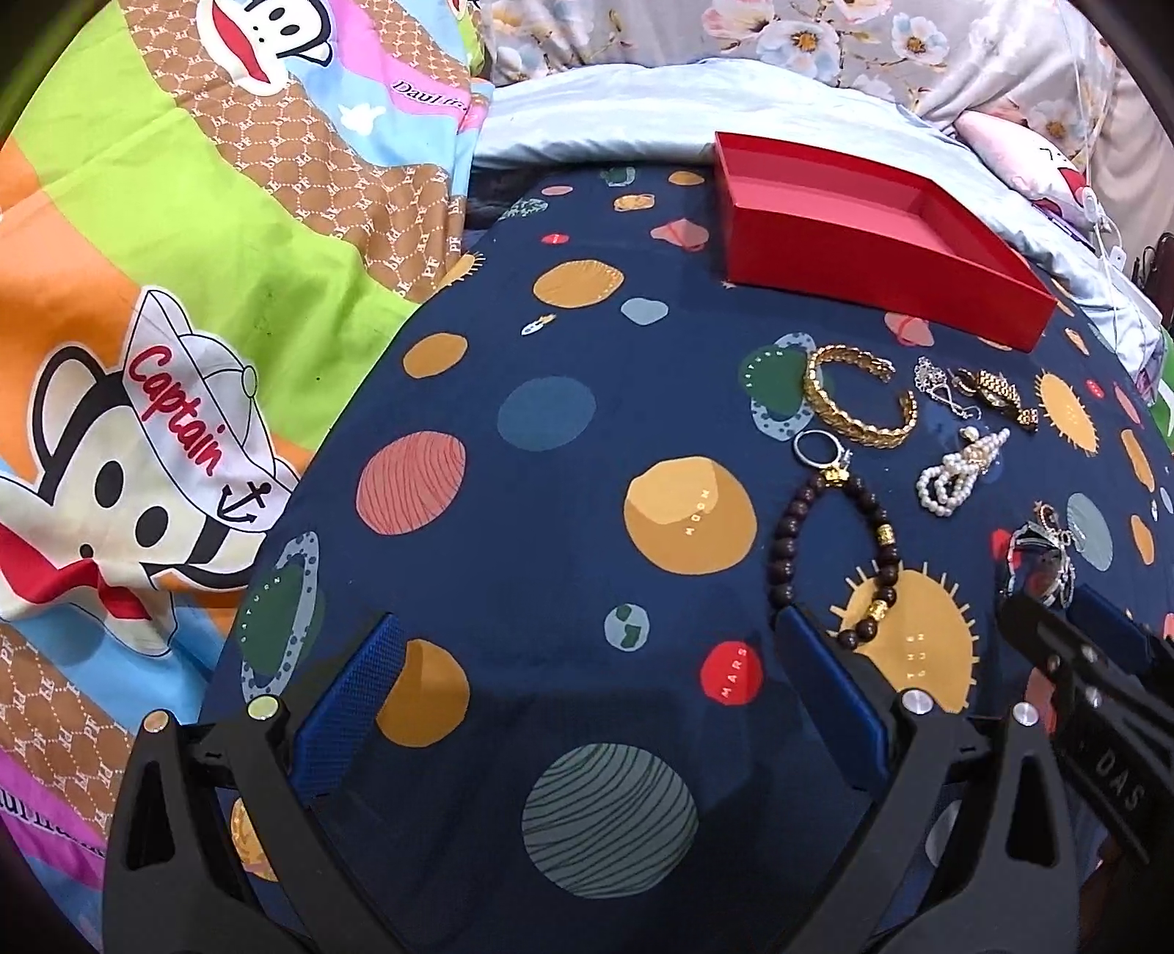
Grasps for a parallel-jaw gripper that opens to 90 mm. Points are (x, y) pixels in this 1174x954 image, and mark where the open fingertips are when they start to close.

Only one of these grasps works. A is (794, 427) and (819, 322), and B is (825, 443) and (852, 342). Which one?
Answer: B

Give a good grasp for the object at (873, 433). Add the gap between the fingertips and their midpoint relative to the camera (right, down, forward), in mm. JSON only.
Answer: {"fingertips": [[787, 355], [930, 437]], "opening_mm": 80, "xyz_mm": [126, -38, 178]}

